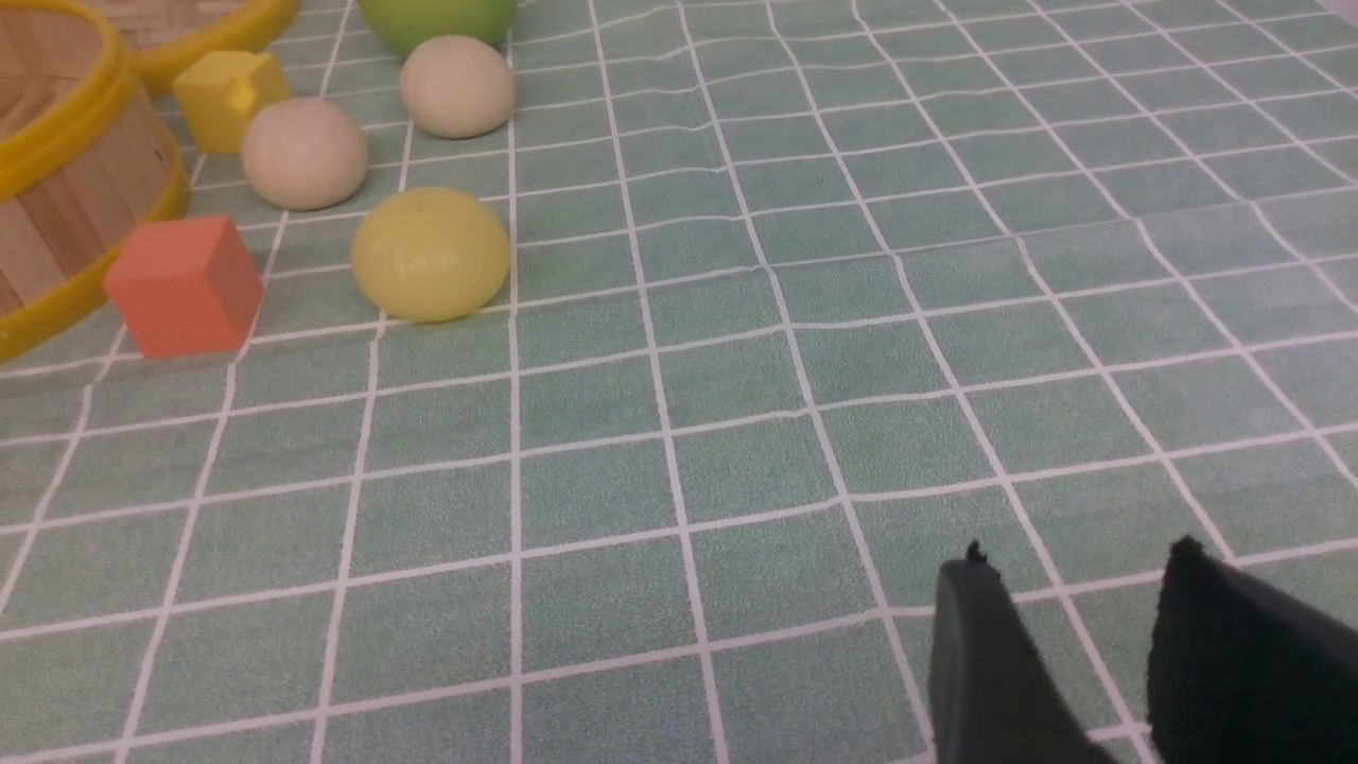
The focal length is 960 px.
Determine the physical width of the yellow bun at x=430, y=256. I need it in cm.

roughly 5.5cm

